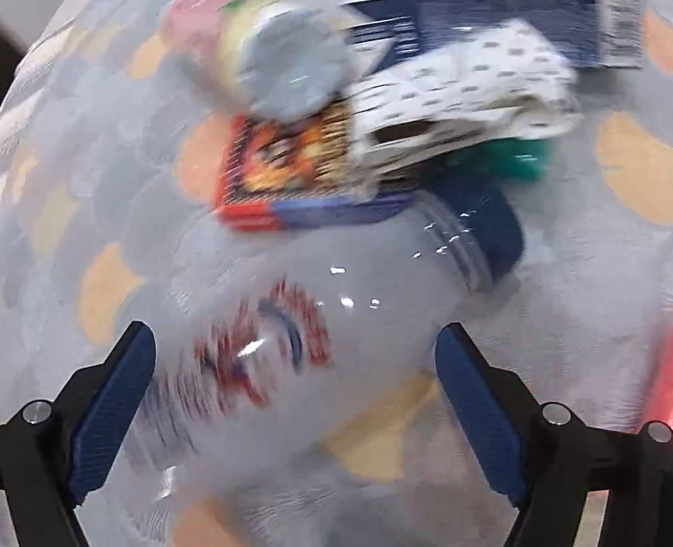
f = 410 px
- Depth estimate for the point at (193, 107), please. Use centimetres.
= 22.1
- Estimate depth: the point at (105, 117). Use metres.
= 0.251
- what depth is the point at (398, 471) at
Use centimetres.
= 12.9
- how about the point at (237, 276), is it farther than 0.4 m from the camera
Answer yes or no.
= No.
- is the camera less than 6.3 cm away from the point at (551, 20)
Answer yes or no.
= No.
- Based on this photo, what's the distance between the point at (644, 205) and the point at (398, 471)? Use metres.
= 0.138
